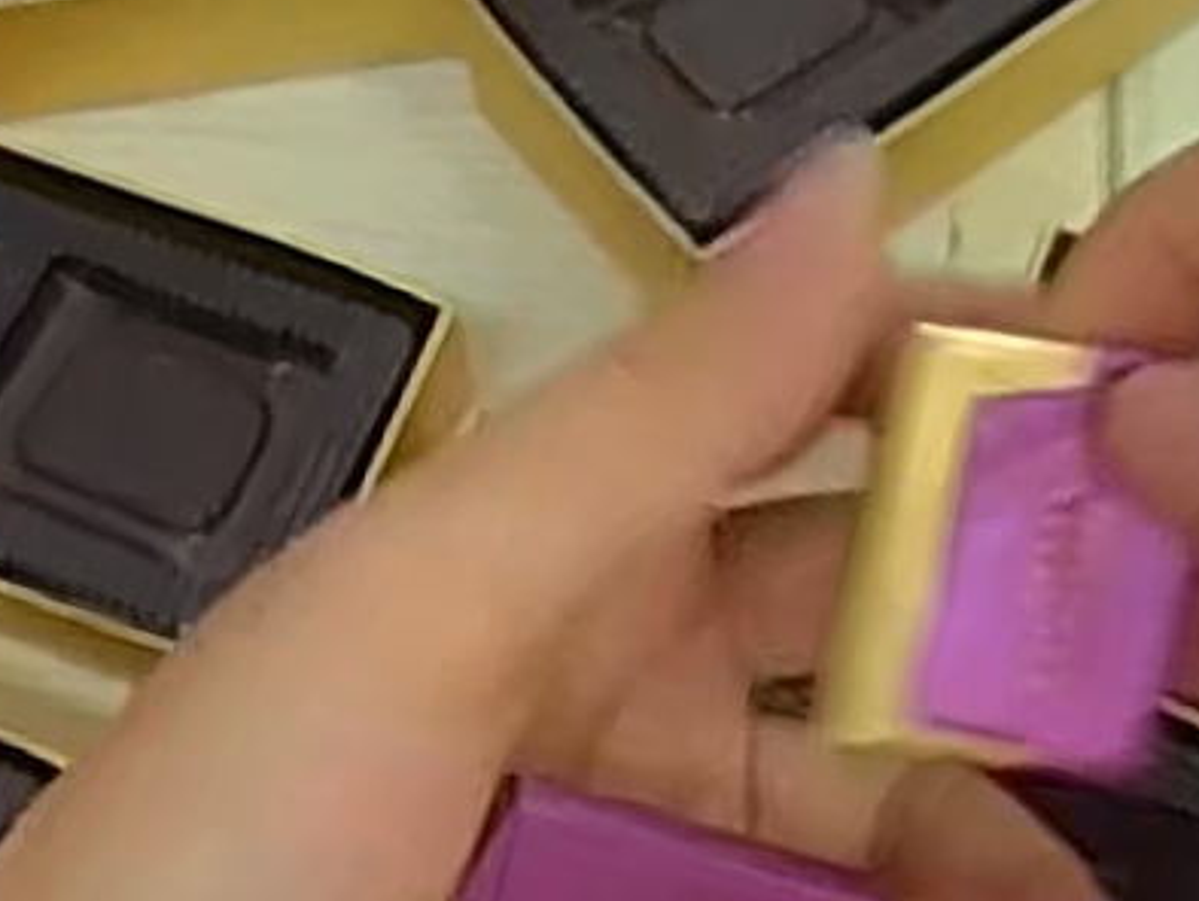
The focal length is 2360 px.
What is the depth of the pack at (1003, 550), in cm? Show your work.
Endpoints: (1066, 340), (972, 763)
Real span ≈ 3.9 cm
Apparent span = √((1066 - 972)² + (763 - 340)²) = 433 px
Distance from the camera = focal length × real span / apparent span = 2360 × 3.9 / 433 = 21.3 cm
